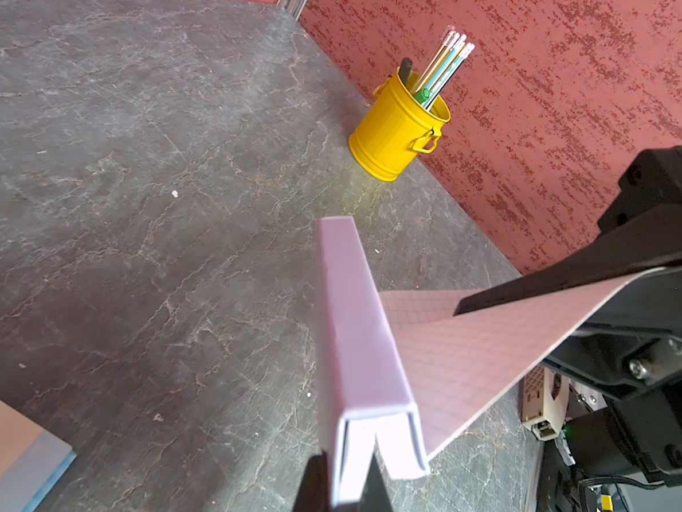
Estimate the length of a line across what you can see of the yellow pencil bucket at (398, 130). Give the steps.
Real size ≈ 11.1 cm
Edge pixels: (374, 176), (415, 100)
Apparent size = √((415 - 374)² + (176 - 100)²) = 86 px
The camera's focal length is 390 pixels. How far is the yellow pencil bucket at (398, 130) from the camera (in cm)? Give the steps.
Depth = focal length × real size / apparent size = 390 × 11.1 / 86 = 50.3 cm
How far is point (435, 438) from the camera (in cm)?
9.1
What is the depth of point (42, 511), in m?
0.20
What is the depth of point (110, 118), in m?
0.35
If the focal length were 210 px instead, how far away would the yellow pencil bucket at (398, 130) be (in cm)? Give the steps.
Depth = focal length × real size / apparent size = 210 × 11.1 / 86 = 27.1 cm
